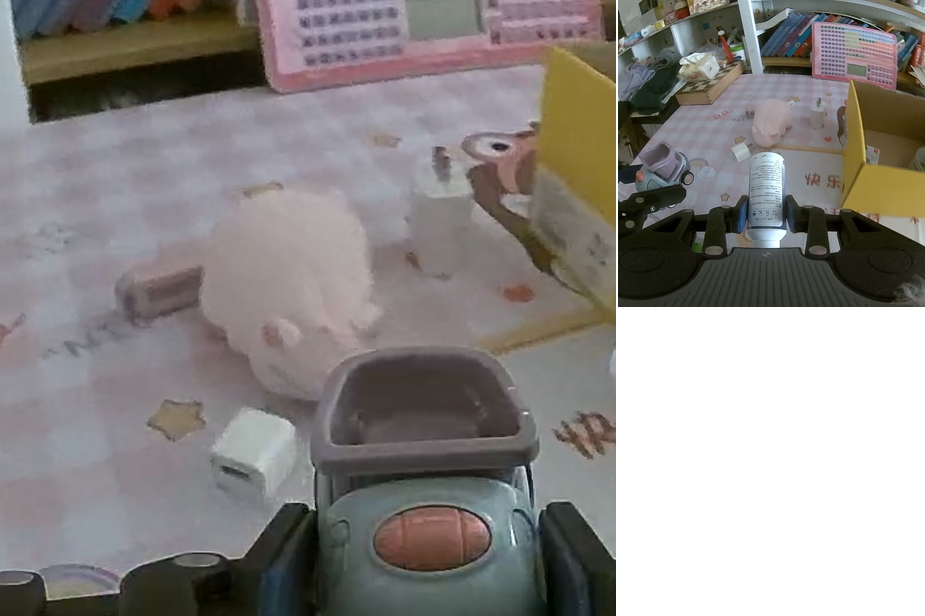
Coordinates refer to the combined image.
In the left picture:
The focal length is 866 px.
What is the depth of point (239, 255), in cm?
37.4
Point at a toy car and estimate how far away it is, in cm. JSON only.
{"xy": [425, 557], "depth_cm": 11.9}
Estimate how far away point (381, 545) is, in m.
0.120
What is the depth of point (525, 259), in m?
0.488
